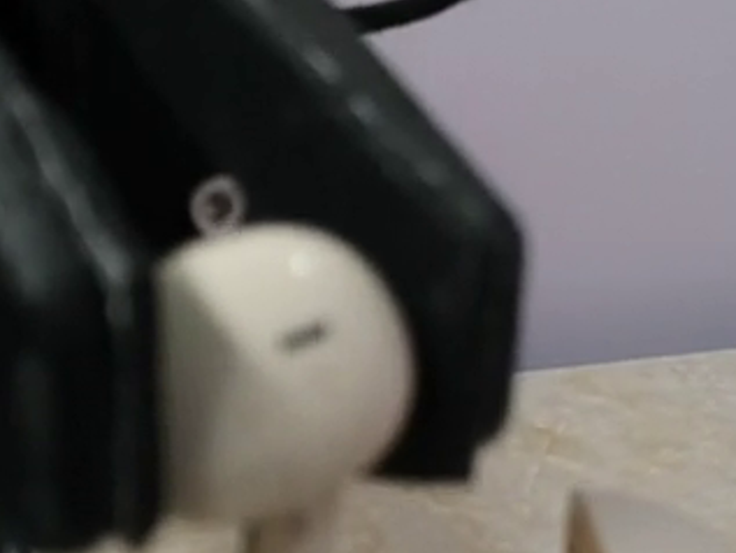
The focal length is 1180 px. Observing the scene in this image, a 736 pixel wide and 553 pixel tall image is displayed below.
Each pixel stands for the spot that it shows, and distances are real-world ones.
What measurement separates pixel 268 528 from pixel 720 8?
2.544 ft

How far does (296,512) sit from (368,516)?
0.581 meters

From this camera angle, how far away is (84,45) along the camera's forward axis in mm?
108

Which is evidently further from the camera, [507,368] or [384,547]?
[384,547]

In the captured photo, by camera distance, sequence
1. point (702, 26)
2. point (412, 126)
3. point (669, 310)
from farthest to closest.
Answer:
point (669, 310) > point (702, 26) > point (412, 126)

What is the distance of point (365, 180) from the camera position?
0.233 feet

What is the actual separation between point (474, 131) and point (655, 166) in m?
0.135

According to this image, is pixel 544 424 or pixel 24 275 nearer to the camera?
pixel 24 275

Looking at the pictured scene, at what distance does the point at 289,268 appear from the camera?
2.42 inches

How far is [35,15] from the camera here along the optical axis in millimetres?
115

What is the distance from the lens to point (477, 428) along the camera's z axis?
67 mm

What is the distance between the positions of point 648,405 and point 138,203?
661mm

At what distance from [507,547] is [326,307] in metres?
0.565

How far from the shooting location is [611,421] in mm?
722

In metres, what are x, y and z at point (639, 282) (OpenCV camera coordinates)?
(0.195, 0.004, 0.838)

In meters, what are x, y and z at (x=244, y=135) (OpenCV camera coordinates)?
(-0.009, -0.010, 0.082)

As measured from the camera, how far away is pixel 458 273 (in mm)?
66

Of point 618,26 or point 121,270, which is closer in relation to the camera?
point 121,270

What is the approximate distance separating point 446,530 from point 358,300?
1.877ft

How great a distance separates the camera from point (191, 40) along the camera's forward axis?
0.285 feet

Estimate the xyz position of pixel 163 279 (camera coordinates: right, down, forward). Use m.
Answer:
(-0.010, 0.000, 0.060)

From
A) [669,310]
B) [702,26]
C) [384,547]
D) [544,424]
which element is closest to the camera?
[384,547]

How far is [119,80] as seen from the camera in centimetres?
11.0
